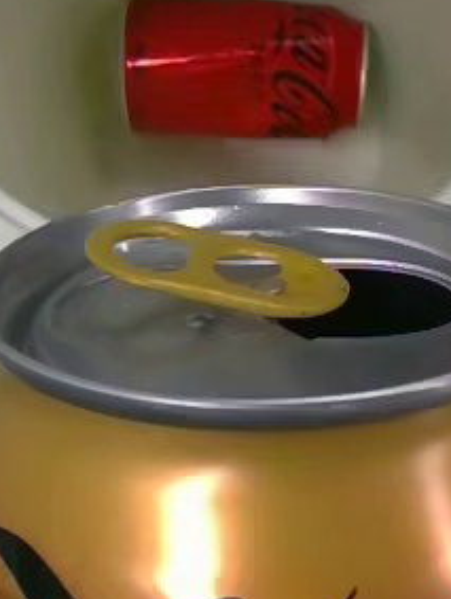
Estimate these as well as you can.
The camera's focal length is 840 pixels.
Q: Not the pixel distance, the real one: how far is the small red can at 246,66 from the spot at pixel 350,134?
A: 71mm
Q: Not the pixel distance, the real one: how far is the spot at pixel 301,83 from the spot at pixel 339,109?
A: 22mm
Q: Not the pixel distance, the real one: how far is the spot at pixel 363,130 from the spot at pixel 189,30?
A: 102mm
